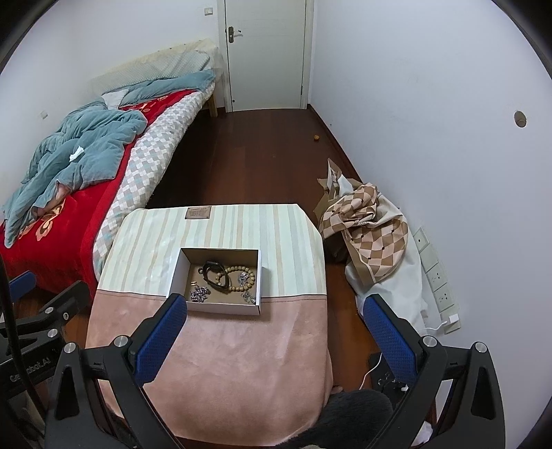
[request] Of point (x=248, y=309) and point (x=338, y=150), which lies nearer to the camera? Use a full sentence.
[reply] Comparing point (x=248, y=309) with point (x=338, y=150), the nearer to the camera is point (x=248, y=309).
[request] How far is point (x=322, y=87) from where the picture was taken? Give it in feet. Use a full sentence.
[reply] From where the picture was taken, point (x=322, y=87) is about 5.3 ft away.
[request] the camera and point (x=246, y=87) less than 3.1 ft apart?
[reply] No
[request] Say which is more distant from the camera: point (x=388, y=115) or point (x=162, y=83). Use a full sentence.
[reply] Of point (x=388, y=115) and point (x=162, y=83), the one with the larger depth is point (x=162, y=83).
